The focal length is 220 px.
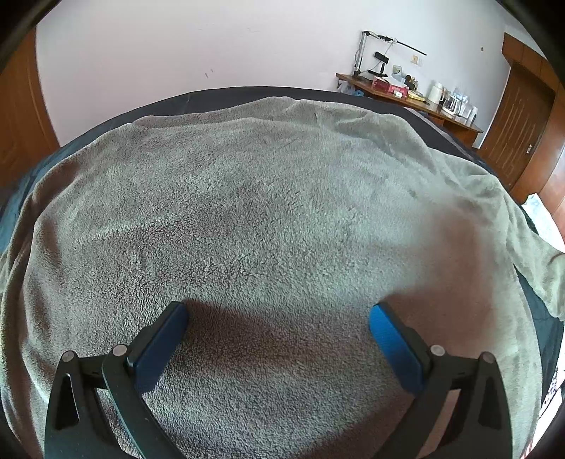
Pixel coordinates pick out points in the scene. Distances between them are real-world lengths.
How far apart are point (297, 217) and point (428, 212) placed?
122 millimetres

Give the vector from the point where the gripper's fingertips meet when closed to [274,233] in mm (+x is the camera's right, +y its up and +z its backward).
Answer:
(-3, 38, -4)

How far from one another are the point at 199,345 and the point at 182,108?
0.34 m

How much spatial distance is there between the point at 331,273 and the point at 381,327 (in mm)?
43

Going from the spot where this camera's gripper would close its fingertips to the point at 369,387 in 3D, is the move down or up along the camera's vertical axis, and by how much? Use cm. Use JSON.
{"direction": "down", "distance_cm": 4.0}

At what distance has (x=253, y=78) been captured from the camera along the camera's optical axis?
1.17 metres

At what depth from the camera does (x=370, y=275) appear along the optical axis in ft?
0.40

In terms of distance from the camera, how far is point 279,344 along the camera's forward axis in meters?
0.10

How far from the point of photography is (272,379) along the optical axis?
0.09m

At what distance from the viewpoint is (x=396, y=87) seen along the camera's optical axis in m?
1.08

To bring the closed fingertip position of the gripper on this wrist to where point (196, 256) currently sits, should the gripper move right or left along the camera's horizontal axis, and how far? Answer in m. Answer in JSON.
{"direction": "left", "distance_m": 0.049}

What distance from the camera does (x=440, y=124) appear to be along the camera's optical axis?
121.5 centimetres

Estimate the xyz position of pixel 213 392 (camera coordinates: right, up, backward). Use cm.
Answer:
(-3.1, -7.2, -7.9)

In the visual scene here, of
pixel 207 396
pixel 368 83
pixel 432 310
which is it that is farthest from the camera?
pixel 368 83

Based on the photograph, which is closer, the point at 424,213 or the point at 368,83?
the point at 424,213

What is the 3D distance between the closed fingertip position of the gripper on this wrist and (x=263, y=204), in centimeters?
6.2

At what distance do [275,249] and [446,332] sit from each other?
4.91 inches

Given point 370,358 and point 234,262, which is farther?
point 234,262

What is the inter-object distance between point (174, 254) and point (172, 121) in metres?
0.18

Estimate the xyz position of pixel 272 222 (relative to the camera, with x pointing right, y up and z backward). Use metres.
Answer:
(-0.005, 0.010, -0.139)

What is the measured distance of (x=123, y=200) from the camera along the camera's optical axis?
145 mm

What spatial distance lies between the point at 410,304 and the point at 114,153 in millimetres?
302

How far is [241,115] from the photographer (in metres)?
0.23

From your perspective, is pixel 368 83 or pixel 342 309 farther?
pixel 368 83

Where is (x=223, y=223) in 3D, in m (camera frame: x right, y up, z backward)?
(-0.036, 0.010, -0.137)

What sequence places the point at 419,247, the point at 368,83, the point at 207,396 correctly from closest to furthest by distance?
the point at 207,396
the point at 419,247
the point at 368,83

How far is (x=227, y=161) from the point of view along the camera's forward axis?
176mm
